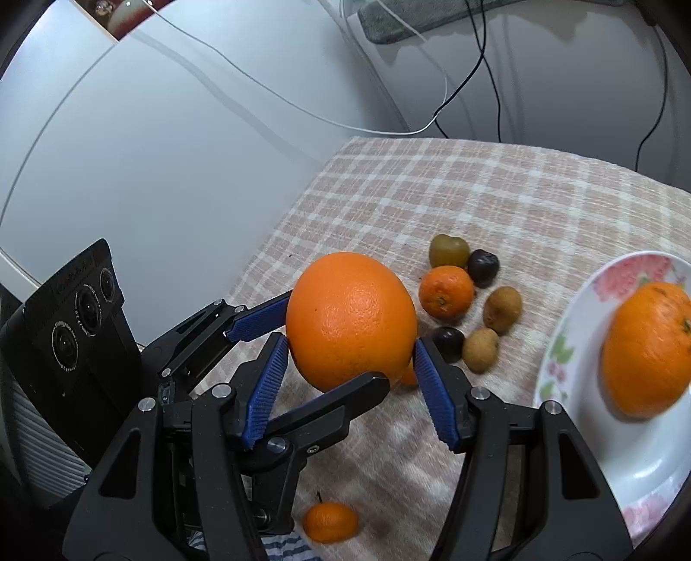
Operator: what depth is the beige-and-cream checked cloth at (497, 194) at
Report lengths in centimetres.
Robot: I'd say 20.9 centimetres.
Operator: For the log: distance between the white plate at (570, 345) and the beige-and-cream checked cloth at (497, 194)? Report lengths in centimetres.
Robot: My estimate is 15.4 centimetres.
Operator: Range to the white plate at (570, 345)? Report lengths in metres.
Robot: Maybe 0.104 metres.
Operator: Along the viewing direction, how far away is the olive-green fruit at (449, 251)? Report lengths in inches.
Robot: Approximately 7.2 inches.
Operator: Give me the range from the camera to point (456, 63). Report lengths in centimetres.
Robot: Point (456, 63) sits about 29.4 centimetres away.
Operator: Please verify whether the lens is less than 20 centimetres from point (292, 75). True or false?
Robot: false
